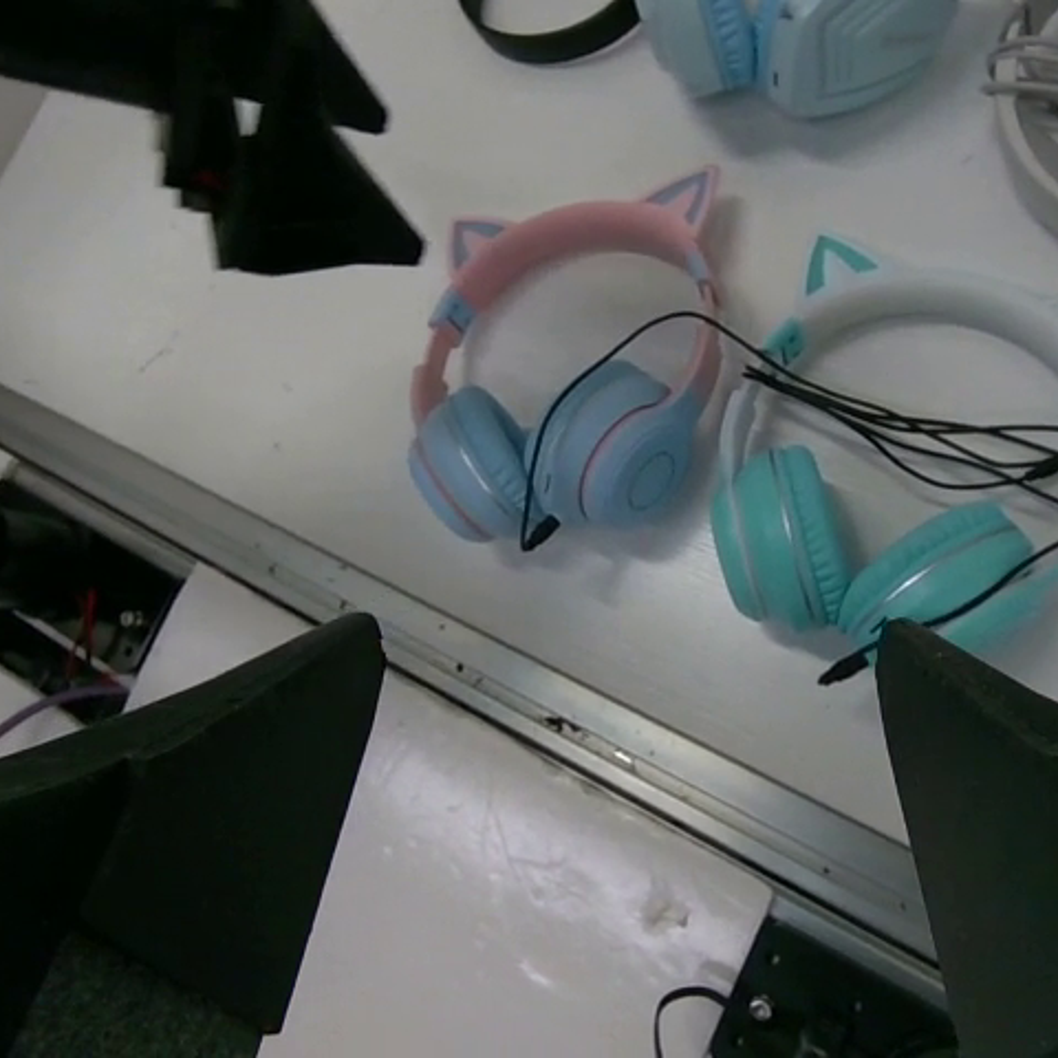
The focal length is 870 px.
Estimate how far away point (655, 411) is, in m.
0.415
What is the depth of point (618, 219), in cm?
49.5
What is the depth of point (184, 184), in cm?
31.3
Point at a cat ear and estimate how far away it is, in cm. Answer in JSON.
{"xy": [691, 197], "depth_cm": 47.7}
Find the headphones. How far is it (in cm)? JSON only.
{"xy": [823, 56], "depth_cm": 43.0}
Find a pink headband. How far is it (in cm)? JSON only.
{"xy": [490, 252], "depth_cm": 51.2}
